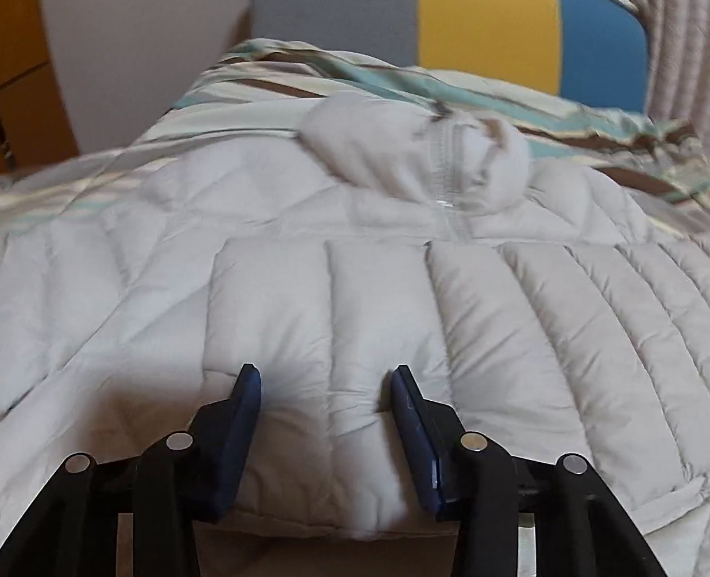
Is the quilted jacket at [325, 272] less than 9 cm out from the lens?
No.

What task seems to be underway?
Folding a puffer jacket

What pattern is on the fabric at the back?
It has stripes in teal, brown and cream.

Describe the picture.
A two-fingered gripper is over a pale quilted jacket laid on striped fabric, with a grey, yellow and blue panel behind it.

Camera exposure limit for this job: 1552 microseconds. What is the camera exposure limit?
The camera exposure limit is 1552 microseconds.

